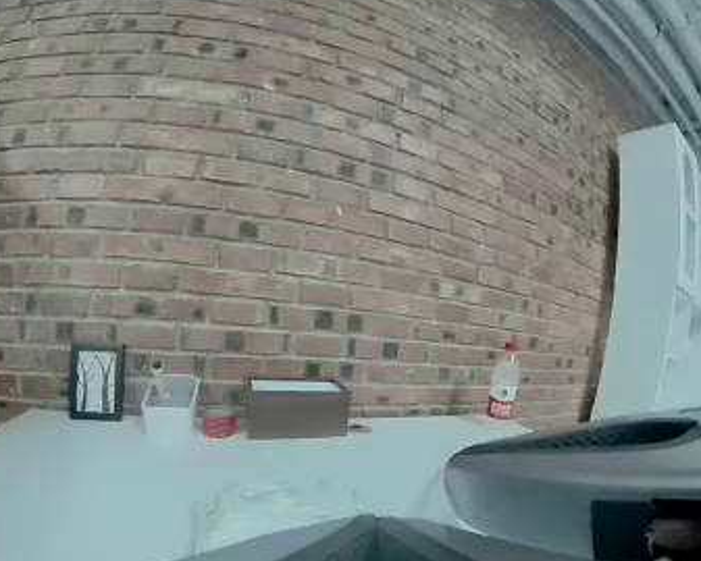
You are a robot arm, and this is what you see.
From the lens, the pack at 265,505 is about 23.2 cm away.
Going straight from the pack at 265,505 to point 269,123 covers 71.7 cm.
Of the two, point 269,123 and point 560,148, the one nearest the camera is point 269,123.
